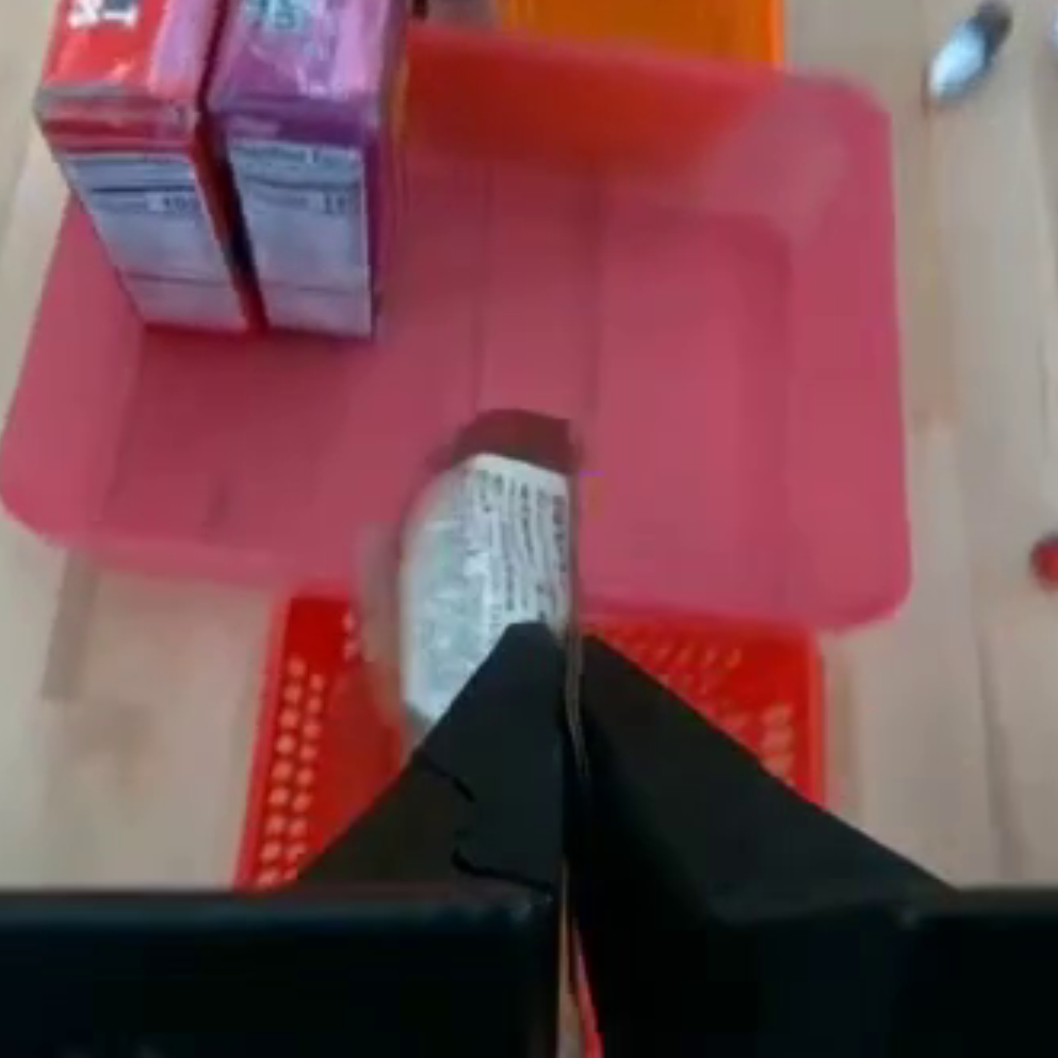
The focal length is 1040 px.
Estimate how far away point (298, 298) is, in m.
0.335
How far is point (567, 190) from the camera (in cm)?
39.4
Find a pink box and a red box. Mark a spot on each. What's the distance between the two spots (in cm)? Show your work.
Pink box: at (311, 107), depth ≈ 25.3 cm
Red box: at (139, 107), depth ≈ 25.2 cm
Difference in the image plane ≈ 4.2 cm
Depth difference = 25.3 − 25.2 = 0.1 cm
Distance = √(difference in the image plane² + depth difference²) = √(4.2² + 0.1²) = 4.2 cm
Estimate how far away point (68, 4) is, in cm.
25.7
